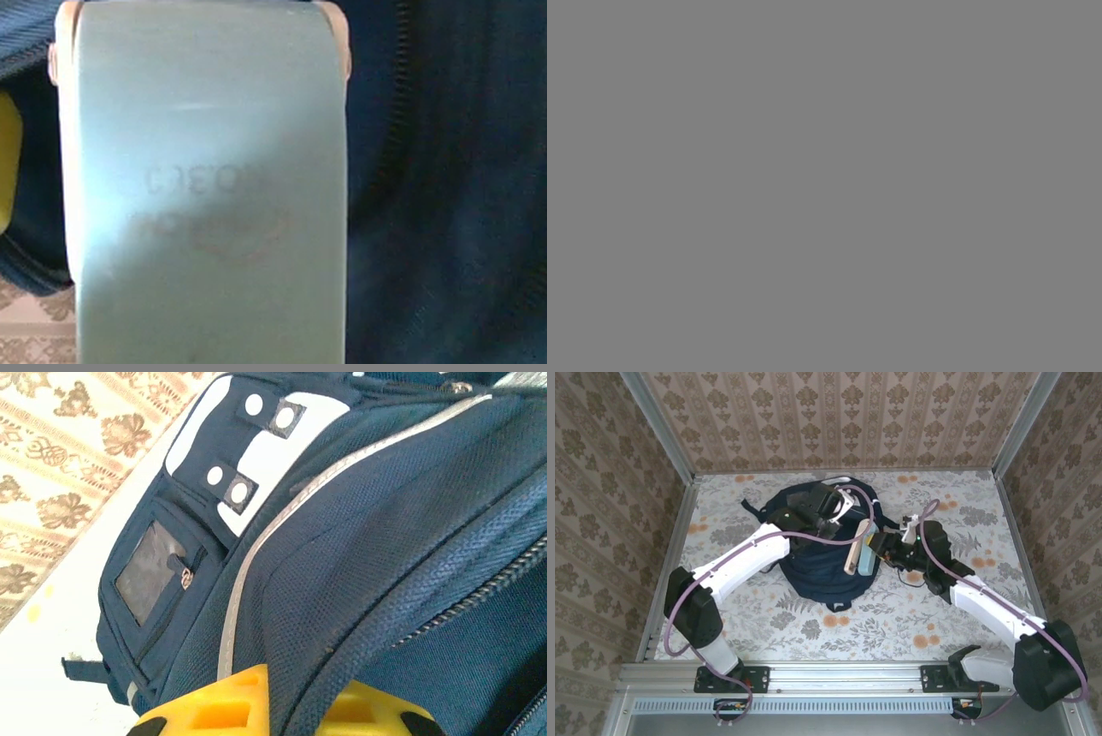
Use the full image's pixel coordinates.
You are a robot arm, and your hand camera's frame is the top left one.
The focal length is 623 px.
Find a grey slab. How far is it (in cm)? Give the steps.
Pixel: (208, 276)
Opposite edges: (75, 287), (344, 287)
Span in pixels = 344 - 75 = 269 px
Actual span ≈ 3.1 cm
Depth = focal length × actual span / span in pixels = 623 × 3.1 / 269 = 7.2 cm
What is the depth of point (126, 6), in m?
0.077
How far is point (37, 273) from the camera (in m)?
0.213
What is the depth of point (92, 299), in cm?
7.1
